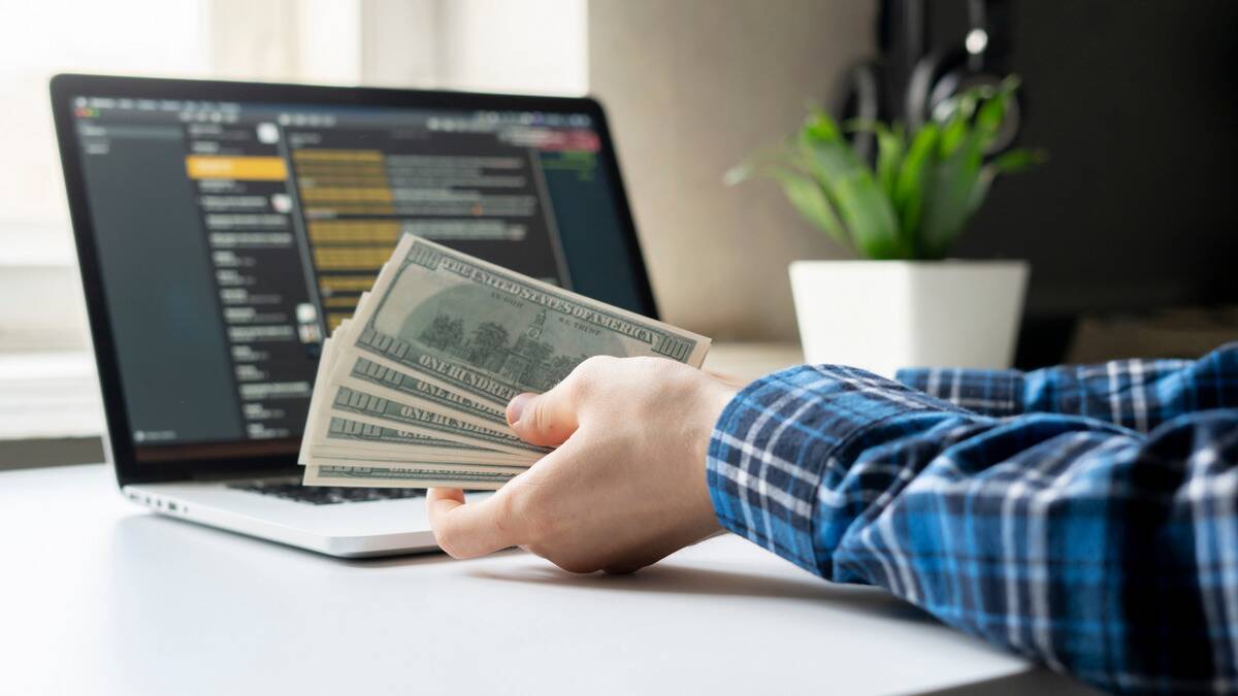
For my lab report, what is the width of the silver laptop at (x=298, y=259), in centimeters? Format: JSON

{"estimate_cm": 29.7}

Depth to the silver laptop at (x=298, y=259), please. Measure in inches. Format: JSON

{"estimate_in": 41.9}

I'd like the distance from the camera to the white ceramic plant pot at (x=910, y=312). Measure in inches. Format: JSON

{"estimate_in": 52.6}

